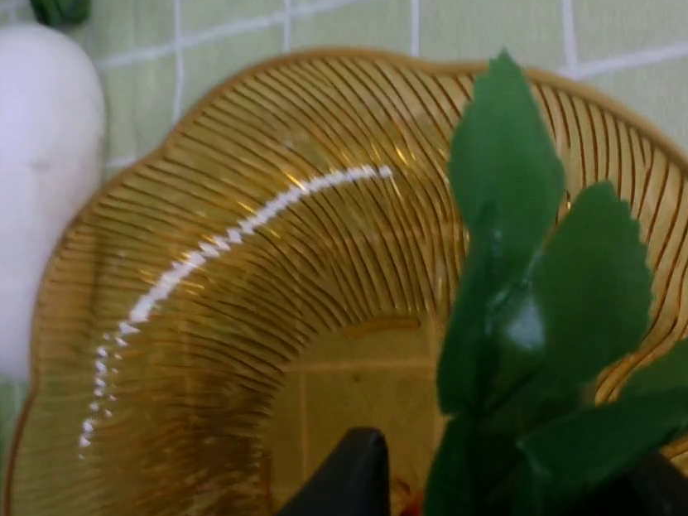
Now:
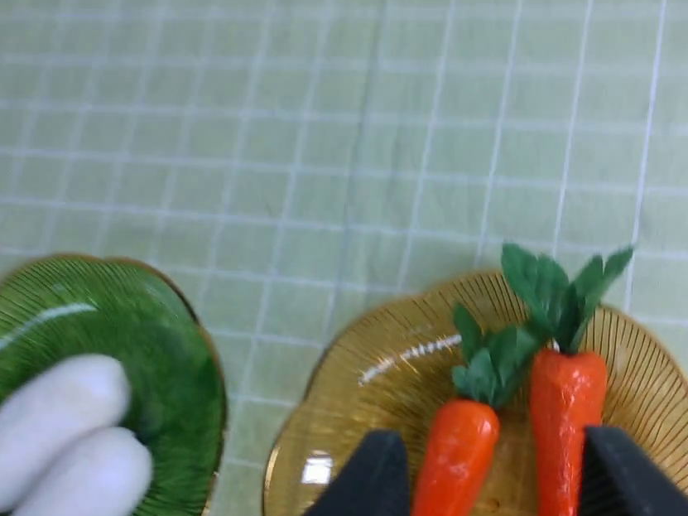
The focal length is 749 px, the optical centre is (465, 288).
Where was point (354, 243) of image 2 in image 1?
[107, 83]
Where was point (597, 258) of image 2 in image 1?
out of view
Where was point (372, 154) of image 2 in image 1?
out of view
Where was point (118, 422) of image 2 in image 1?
out of view
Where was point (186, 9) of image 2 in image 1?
out of view
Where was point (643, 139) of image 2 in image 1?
out of view
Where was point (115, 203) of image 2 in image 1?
out of view
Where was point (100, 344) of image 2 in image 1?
out of view
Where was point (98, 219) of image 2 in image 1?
out of view
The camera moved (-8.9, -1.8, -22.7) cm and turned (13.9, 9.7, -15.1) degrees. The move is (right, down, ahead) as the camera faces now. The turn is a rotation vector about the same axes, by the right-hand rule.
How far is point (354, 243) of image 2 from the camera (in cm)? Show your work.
Same point in image 1: (107, 83)
Lens distortion: small
With the camera's turn undone = (107, 83) rotated by (-13.9, -9.7, 15.1) degrees = (9, 152)
Disparity in x = 9 - 354 = -345 px
Pixels from centre = 9 - 465 = -456 px
Depth = (focal length × move right - pixels from centre × move ahead) / disparity = (749 × (-8.9) - (-456) × (-22.7)) / (-345) = (-6666.1 - 10351.2) / (-345) = -17017.3 / (-345) = 49.3 cm
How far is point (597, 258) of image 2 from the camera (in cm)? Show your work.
Same point in image 1: out of view, so can't triangulate
Estimated depth ≈ 40.5 cm
